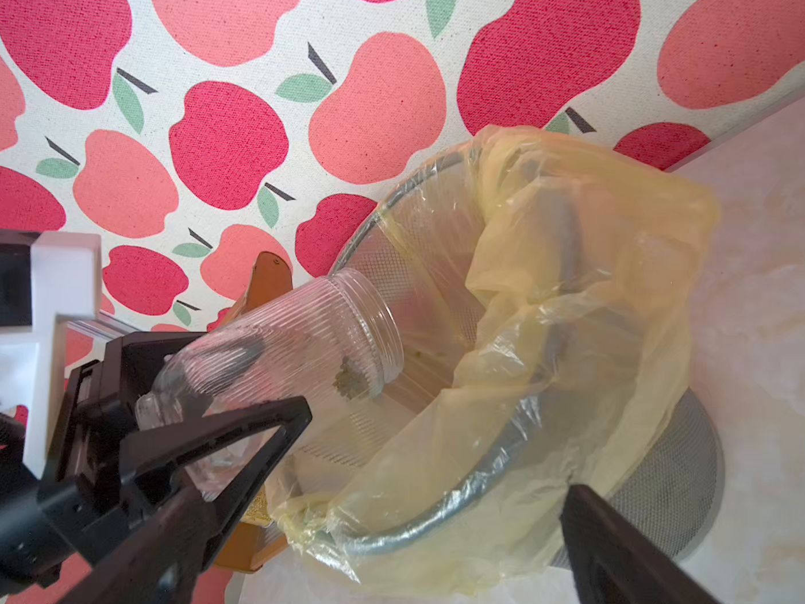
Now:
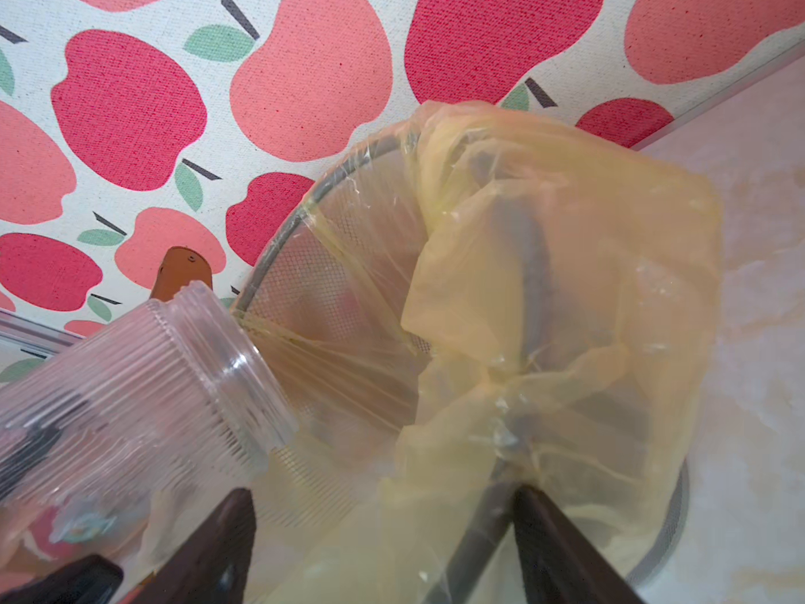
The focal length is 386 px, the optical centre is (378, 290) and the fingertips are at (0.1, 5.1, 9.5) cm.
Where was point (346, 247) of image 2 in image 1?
[410, 247]
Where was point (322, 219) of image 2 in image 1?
[392, 222]
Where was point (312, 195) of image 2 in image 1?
[385, 202]
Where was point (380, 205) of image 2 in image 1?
[441, 210]
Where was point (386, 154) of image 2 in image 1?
[450, 167]
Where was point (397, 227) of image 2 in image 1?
[455, 229]
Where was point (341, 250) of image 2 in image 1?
[406, 249]
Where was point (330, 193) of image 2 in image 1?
[400, 201]
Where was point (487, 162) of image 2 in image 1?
[534, 165]
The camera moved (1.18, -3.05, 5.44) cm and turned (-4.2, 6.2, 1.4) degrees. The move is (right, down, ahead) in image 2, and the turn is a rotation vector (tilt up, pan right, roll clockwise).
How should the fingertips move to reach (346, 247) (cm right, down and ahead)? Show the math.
Same point in image 1: (410, 247)
Lens distortion: small
Without the rotation = (410, 247) rotated by (4.2, -6.2, -1.4) degrees = (367, 218)
Parallax in y = 218 − 247 = -29 px
Pixels from centre = 218 − 290 = -72 px
Depth = (focal length × move down − pixels from centre × move ahead) / parallax = (386 × (-3.05) − (-72) × 5.44) / (-29) = (-1177.3 − (-391.68)) / (-29) = -785.62 / (-29) = 27.1 cm
Right of the camera ≈ -2.3 cm
Down from the camera ≈ -2.8 cm
From the fingertips = (right, down, depth) − fingertips = (-2.3, -2.8, 27.1) − (0.1, 5.1, 9.5) = (-2.4, -7.9, 17.6) cm
Between the fingers? no
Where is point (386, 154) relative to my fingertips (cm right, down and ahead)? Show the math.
Same point in image 1: (450, 167)
Lens distortion: small, but non-square pixels can throw off triangulation
Estimated depth ≈ 22.7 cm
Right of the camera ≈ 0.4 cm
Down from the camera ≈ -7.5 cm
From the fingertips = (right, down, depth) − fingertips = (0.4, -7.5, 22.7) − (0.1, 5.1, 9.5) = (0.3, -12.6, 13.2) cm
Between the fingers? no
